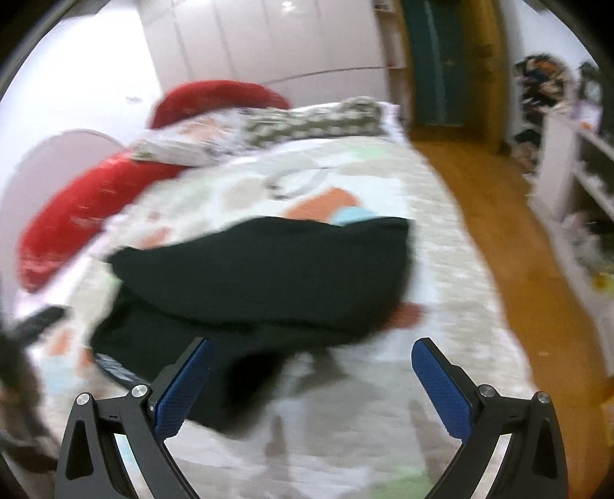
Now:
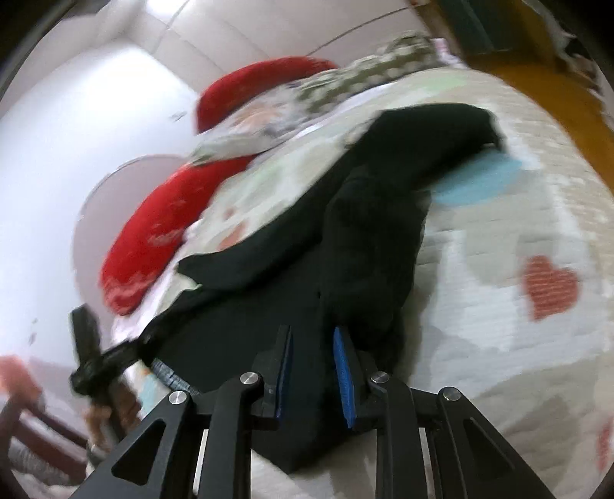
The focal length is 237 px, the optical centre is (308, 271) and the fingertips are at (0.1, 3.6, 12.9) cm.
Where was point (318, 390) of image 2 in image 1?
[227, 364]
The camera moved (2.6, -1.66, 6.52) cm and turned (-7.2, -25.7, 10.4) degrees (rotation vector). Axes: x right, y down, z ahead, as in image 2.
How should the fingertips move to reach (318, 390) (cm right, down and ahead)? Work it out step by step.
Match in image 1: (227, 364)
Lens distortion: noticeable, but triangulation still works here
With the camera's turn undone = (227, 364) rotated by (7.2, 25.7, -10.4) degrees = (351, 331)
Parallax in y = 331 - 390 = -59 px
Pixels from centre = 331 - 271 = 60 px
Depth = (focal length * move down - pixels from centre * move ahead) / parallax = (237 * (-1.66) - 60 * 6.52) / (-59) = (-393.42 - 391.2) / (-59) = -784.62 / (-59) = 13.3 cm
Right of the camera: about 0.6 cm
Down from the camera: about 7.4 cm
From the fingertips = (right, down, depth) - fingertips = (0.6, 7.4, 13.3) - (0.1, 3.6, 12.9) = (0.5, 3.8, 0.4) cm
Between the fingers? no
